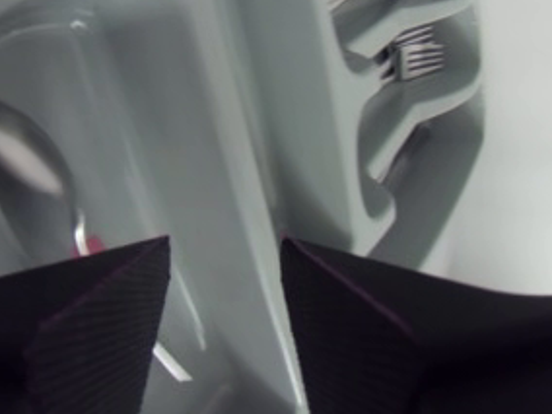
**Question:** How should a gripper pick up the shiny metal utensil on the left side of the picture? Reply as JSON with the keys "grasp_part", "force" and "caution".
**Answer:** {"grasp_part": "the narrow handle", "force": "gentle but firm", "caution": "avoid hitting the tray walls, and keep hold because smooth metal can slip"}

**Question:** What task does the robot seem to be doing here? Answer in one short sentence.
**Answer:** It seems to be sorting cutlery into or out of a grey organizer tray.

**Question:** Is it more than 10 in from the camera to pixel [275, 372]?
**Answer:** nope

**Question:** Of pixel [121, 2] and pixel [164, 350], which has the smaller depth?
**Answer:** pixel [121, 2]

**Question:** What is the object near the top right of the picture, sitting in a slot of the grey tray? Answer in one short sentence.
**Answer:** It looks like a metal fork, with its tines showing.

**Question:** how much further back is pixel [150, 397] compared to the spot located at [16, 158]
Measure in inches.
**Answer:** 2.7 in

